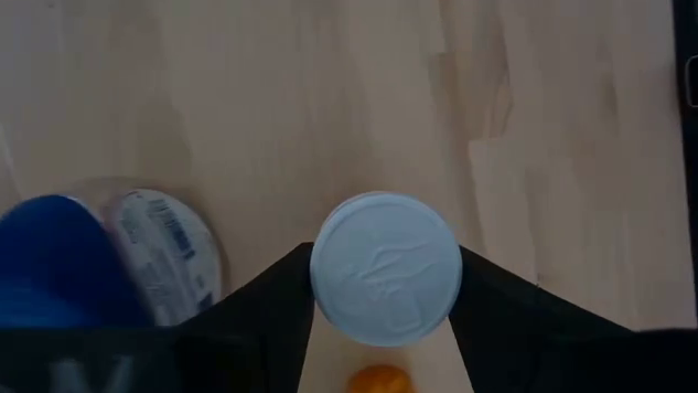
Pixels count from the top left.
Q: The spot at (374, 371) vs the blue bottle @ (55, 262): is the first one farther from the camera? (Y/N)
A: Y.
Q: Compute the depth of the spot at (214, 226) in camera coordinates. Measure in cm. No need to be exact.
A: 17 cm.
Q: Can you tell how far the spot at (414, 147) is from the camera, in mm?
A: 313 mm.
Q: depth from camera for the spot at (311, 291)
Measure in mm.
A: 93 mm.
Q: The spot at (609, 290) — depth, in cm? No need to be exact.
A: 34 cm.
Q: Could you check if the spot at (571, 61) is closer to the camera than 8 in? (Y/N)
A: N.
